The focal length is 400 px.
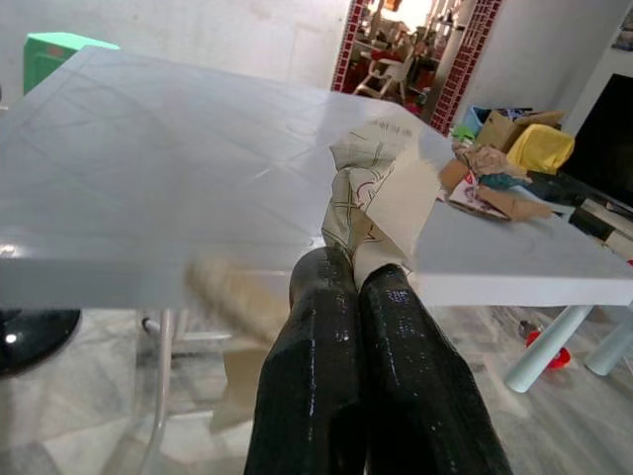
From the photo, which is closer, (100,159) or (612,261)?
(100,159)

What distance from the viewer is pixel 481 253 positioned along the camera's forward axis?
0.438 metres

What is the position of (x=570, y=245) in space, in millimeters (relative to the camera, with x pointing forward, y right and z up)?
(525, 326, -12)

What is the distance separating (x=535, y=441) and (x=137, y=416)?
109.0 cm

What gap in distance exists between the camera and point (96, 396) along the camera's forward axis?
3.190 ft

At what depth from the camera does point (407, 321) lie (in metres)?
0.068

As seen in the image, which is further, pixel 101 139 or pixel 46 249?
pixel 101 139

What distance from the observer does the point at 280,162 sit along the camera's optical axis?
0.525 meters

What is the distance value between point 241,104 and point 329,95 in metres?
0.305

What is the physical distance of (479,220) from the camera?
1.703 feet

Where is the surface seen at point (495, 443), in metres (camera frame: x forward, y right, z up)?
(0.062, 0.027, -0.032)

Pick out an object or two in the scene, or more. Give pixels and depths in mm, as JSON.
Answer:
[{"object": "crumpled paper", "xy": [371, 193], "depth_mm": 104}]

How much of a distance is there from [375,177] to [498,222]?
47.8cm

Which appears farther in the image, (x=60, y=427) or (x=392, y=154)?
(x=60, y=427)

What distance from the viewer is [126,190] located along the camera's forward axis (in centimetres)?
37.5

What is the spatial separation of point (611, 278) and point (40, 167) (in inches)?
24.27

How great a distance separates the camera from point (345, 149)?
0.361 ft

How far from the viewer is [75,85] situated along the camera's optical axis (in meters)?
0.607
